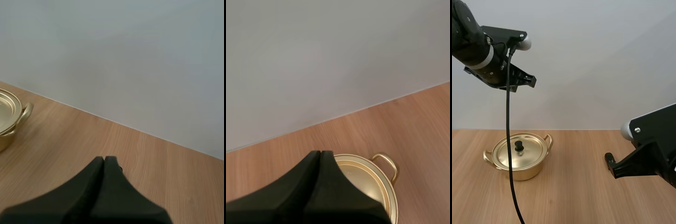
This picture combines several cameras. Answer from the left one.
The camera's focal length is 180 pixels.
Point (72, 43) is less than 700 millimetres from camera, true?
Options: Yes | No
Yes
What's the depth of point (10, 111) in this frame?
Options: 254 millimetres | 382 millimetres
382 millimetres
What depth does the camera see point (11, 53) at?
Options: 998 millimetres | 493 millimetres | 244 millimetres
493 millimetres
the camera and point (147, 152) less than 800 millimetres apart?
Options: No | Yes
Yes
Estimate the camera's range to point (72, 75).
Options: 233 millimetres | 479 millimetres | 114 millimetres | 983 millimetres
479 millimetres
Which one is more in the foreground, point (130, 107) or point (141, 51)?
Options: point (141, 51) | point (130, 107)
point (141, 51)
